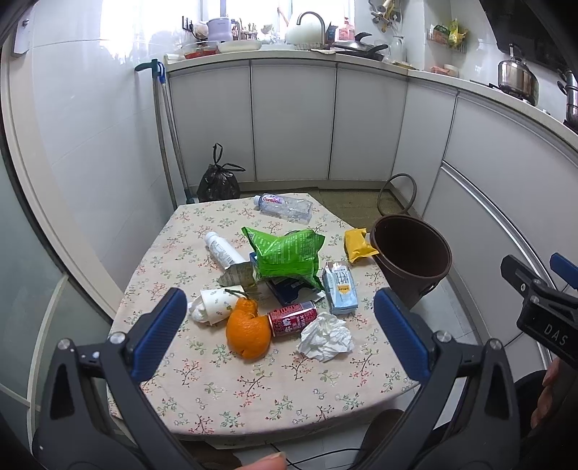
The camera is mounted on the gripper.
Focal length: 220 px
the point at (276, 168) depth (from camera)	45.2 inches
the point at (404, 117) distance to camera	37.6 inches
nearest pick (the point at (125, 123), the point at (262, 62))	the point at (125, 123)
measured depth of the point at (375, 134)	40.7 inches
depth of the point at (142, 162)	27.1 inches
the point at (142, 162) to the point at (276, 168) dist	26.7 inches
